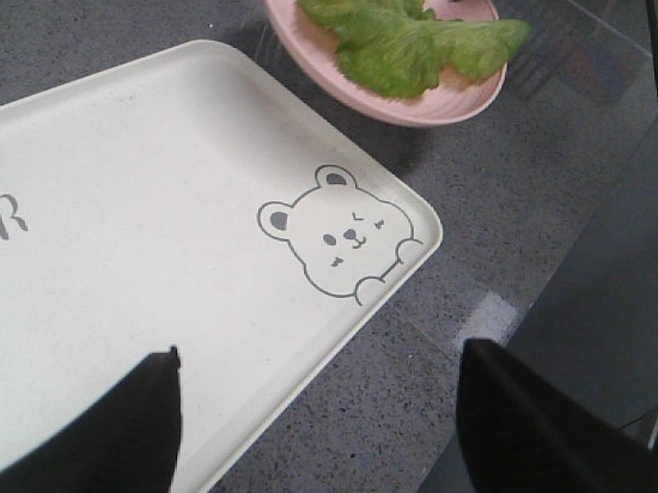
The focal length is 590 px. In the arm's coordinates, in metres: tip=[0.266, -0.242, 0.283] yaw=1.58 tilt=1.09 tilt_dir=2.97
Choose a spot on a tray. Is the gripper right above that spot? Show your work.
Tray: at (128, 274)
Going straight down, the gripper lands: below the image
Error right in the image ≈ -0.042 m
Error up in the image ≈ 0.151 m
Image right, in the arm's axes = (cos(yaw), sin(yaw)) = (cos(1.58), sin(1.58)) = (-0.009, 1.000)
Image up, in the arm's axes = (-sin(yaw), cos(yaw)) = (-1.000, -0.009)
Move = error right × image right + error up × image up = -0.042 × (-0.009, 1.000) + 0.151 × (-1.000, -0.009) = (-0.151, -0.043) m
Target = tip + move = (0.266, -0.242) + (-0.151, -0.043) = (0.115, -0.285) m
Distance to move = √((-0.151)² + (-0.043)²) = 0.157 m
Lined up (within 0.02 m)? 0.157 ≥ 0.02, so no
